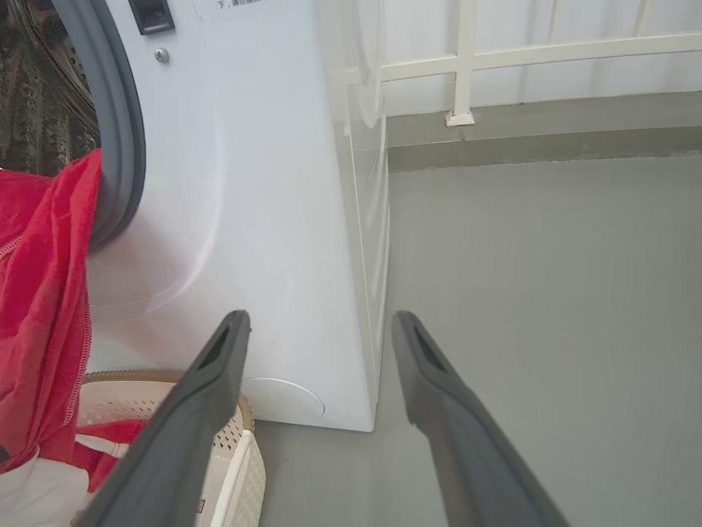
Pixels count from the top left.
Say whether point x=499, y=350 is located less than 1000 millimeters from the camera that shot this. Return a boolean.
true
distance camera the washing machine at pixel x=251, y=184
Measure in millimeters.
240
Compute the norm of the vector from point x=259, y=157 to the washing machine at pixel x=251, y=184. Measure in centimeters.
2.0
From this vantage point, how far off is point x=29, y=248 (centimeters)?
26.4
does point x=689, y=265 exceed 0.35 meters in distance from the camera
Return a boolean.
true
